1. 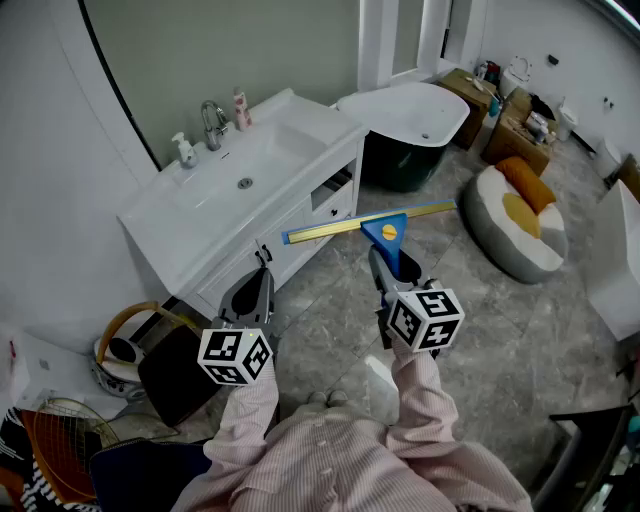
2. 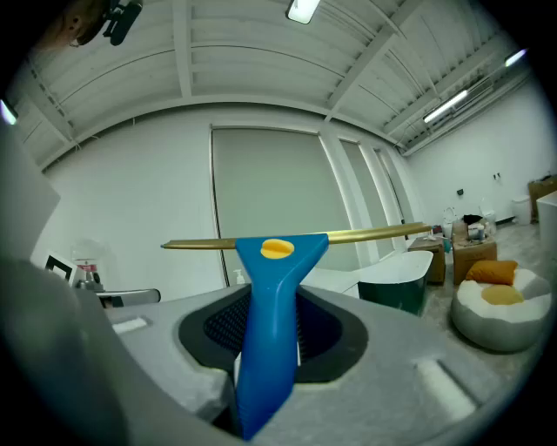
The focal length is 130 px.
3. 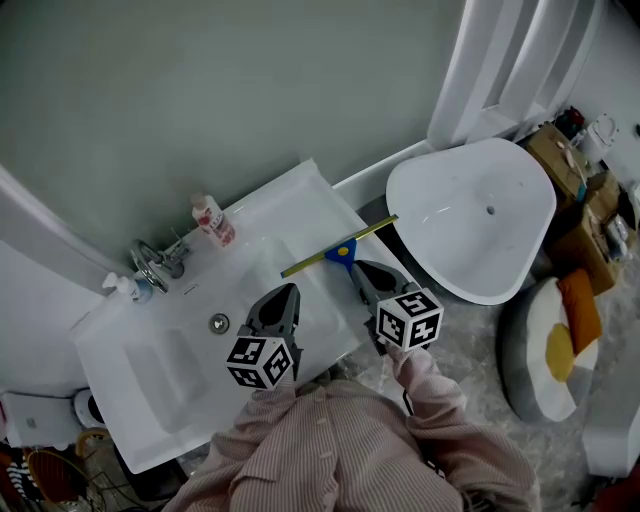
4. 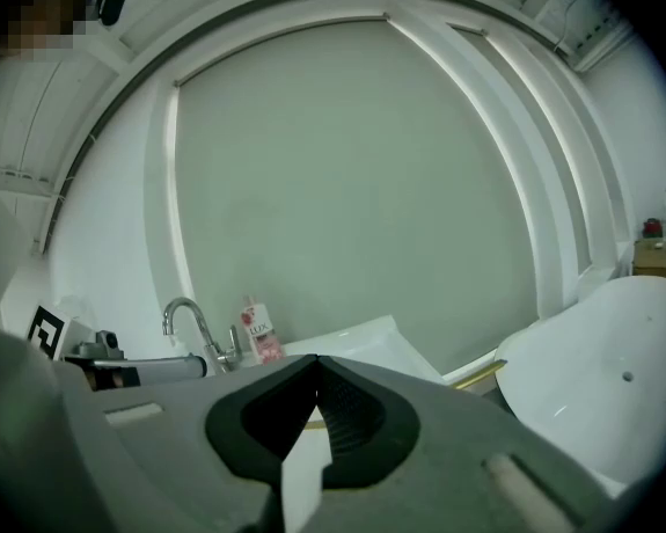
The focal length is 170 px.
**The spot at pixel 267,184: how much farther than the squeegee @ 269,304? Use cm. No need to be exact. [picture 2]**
My estimate is 123 centimetres.

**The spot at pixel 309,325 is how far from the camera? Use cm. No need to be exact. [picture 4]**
Somewhere near 59 centimetres.

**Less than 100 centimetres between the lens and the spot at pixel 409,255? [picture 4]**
Yes.

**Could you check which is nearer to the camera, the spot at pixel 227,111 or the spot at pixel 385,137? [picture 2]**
The spot at pixel 227,111.

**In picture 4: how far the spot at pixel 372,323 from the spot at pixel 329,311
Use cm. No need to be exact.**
My estimate is 17 centimetres.

